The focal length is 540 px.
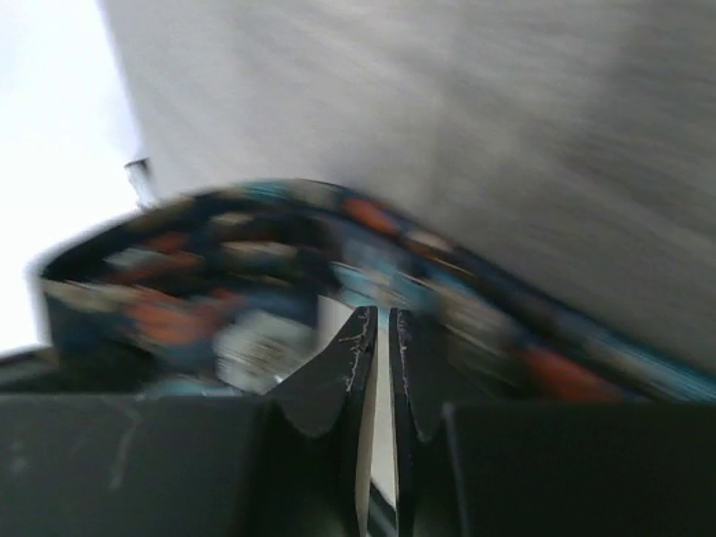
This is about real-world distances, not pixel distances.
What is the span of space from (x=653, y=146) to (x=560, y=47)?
2.3 cm

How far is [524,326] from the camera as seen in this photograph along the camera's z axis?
4.69 inches

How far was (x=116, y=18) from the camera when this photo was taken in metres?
0.33

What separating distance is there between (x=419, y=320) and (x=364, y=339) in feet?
0.10

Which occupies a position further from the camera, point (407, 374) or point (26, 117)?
point (26, 117)

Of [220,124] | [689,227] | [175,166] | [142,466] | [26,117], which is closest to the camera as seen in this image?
[142,466]

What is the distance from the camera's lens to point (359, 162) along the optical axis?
6.30 inches

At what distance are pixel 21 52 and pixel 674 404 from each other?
0.49 m

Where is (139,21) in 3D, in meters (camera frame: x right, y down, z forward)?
(-0.117, -0.133, 0.290)

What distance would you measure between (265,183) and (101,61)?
346 mm

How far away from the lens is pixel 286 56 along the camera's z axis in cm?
17.0

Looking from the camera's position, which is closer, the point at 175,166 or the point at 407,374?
the point at 407,374

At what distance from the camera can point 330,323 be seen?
17.0 centimetres

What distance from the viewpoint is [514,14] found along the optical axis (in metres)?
0.09

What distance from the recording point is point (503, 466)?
3.4 cm

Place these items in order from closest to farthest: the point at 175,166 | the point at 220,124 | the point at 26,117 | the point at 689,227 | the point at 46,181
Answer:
the point at 689,227 < the point at 220,124 < the point at 175,166 < the point at 26,117 < the point at 46,181

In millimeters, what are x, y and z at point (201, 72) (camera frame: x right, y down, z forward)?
(-70, -88, 242)

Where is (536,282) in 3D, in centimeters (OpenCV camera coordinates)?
(4.0, 0.3, 11.8)

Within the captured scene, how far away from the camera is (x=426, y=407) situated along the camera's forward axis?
0.08m

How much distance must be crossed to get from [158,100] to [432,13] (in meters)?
0.26

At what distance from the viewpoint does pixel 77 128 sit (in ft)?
1.53

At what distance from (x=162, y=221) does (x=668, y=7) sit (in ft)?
0.45
